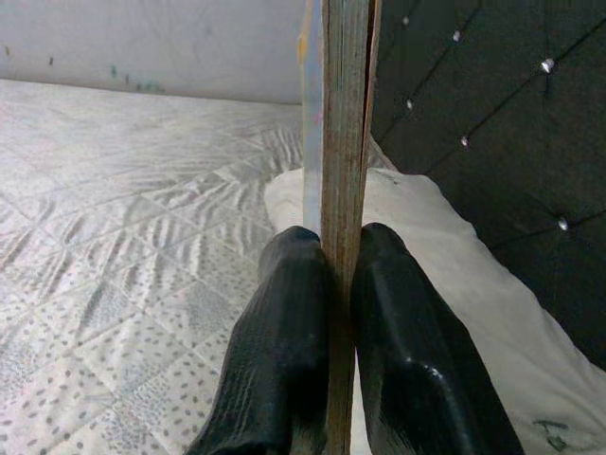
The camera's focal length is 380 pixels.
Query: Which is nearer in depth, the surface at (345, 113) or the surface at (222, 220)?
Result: the surface at (345, 113)
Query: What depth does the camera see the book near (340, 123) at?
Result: 7.9 cm
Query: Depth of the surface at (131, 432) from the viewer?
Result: 41.7 cm
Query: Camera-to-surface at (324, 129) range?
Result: 8.0 cm
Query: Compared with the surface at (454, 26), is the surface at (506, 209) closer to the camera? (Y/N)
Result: Y
